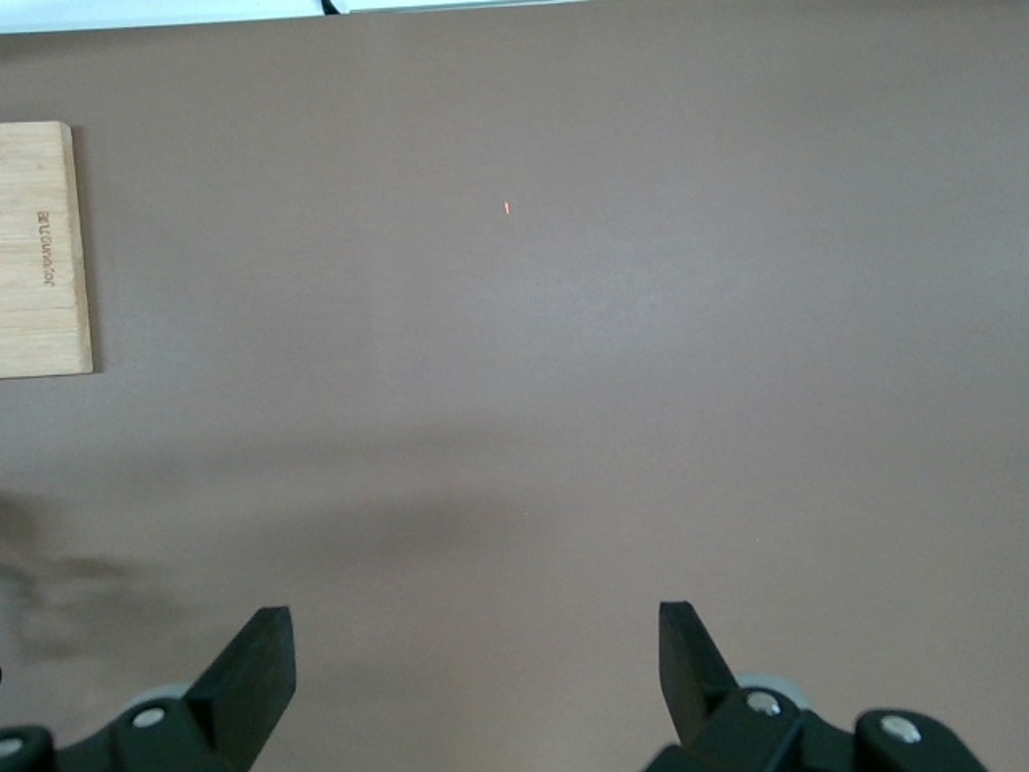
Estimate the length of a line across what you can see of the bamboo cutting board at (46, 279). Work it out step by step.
True size ≈ 24.1 cm
Edges: (46, 123), (46, 375)
Size in the image = 375 − 123 = 252 px
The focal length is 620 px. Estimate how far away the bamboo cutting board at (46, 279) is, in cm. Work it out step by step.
Distance from the camera = focal length × true size / size in the image = 620 × 24.1 / 252 = 59.3 cm
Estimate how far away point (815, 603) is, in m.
0.63
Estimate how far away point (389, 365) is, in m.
0.62
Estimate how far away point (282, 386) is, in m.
0.62
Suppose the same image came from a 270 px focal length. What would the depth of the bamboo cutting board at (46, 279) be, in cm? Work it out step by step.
Distance from the camera = focal length × true size / size in the image = 270 × 24.1 / 252 = 25.8 cm
